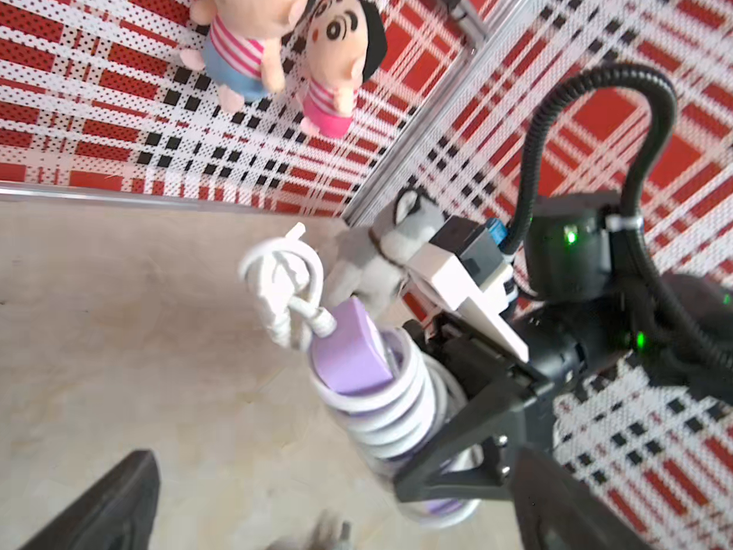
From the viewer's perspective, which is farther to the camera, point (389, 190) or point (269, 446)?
point (389, 190)

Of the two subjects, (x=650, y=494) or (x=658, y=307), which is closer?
(x=658, y=307)

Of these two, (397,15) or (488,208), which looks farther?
(488,208)

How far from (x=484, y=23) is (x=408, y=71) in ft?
0.50

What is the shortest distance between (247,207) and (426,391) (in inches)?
23.39

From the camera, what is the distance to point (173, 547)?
313mm

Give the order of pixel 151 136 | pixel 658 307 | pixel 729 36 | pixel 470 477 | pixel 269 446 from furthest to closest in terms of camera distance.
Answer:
1. pixel 729 36
2. pixel 151 136
3. pixel 269 446
4. pixel 658 307
5. pixel 470 477

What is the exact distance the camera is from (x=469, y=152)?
82.4 centimetres

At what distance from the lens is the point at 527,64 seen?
75.4 centimetres

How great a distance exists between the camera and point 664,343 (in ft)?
0.91

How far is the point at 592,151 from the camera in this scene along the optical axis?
0.71 metres

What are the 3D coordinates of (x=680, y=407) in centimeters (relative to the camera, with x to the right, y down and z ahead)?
(48.7, 19.1, 67.3)

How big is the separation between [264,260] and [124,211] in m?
0.41

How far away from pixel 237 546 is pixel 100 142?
1.559ft

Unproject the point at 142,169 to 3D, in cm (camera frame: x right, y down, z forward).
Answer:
(-33.8, -14.9, 55.5)

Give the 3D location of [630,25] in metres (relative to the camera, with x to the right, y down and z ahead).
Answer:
(0.436, -0.390, 0.666)

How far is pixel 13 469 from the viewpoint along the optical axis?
27.5 cm

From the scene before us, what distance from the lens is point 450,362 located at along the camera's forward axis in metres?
0.28

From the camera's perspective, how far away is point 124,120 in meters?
0.48

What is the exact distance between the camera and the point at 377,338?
232 mm

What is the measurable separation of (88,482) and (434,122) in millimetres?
806

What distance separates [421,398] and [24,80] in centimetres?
49.8

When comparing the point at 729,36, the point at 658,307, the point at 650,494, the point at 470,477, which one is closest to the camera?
the point at 470,477
